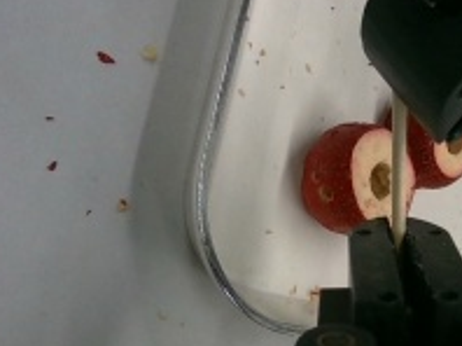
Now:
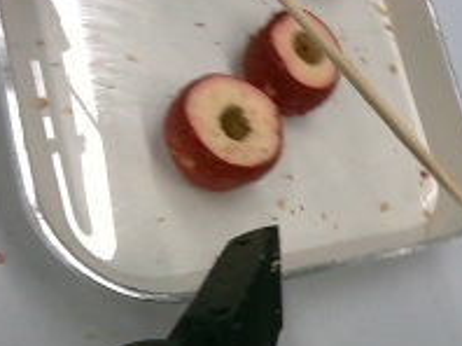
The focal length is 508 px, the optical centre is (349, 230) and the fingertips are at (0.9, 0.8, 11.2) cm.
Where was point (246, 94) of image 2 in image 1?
[399, 159]
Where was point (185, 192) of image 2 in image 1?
[302, 219]
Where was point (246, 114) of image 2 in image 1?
[391, 176]
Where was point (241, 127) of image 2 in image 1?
[378, 184]
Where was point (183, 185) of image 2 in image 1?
[302, 212]
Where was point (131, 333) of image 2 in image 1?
[197, 326]
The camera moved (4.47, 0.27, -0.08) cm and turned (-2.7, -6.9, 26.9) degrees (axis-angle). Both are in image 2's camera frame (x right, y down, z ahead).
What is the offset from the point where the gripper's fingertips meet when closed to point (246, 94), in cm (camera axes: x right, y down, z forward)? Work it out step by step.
In image 1: (399, 159)
Lens distortion: small
Corrected for the turn = (399, 159) rotated by (2.7, 6.9, -26.9) degrees = (416, 104)
Parallax in x = 416 - 246 = 170 px
Pixels from centre = 416 - 349 = 67 px
Depth = (focal length * move right - pixels from centre * move ahead) / parallax = (508 * 4.47 - 67 * (-0.08)) / 170 = (2270.76 - (-5.36)) / 170 = 2276.12 / 170 = 13.4 cm
Right of the camera = (x - centre x) * depth / focal length = (246 - 349) * 13.4 / 508 = -2.7 cm
Down from the camera = (y - centre y) * depth / focal length = (94 - 230) * 13.4 / 508 = -3.6 cm
From the fingertips = (right, down, depth) - fingertips = (-2.7, -3.6, 13.4) - (0.9, 0.8, 11.2) = (-3.6, -4.4, 2.2) cm
Between the fingers? no
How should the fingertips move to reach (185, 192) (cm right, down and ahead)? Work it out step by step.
In image 1: (302, 219)
Lens distortion: small
Corrected for the turn = (302, 219) rotated by (2.7, 6.9, -26.9) degrees = (356, 204)
Parallax in x = 356 - 185 = 171 px
Pixels from centre = 356 - 349 = 7 px
Depth = (focal length * move right - pixels from centre * move ahead) / parallax = (508 * 4.47 - 7 * (-0.08)) / 171 = (2270.76 - (-0.56)) / 171 = 2271.32 / 171 = 13.3 cm
Right of the camera = (x - centre x) * depth / focal length = (185 - 349) * 13.3 / 508 = -4.3 cm
Down from the camera = (y - centre y) * depth / focal length = (192 - 230) * 13.3 / 508 = -1.0 cm
From the fingertips = (right, down, depth) - fingertips = (-4.3, -1.0, 13.3) - (0.9, 0.8, 11.2) = (-5.2, -1.8, 2.1) cm
Between the fingers? no
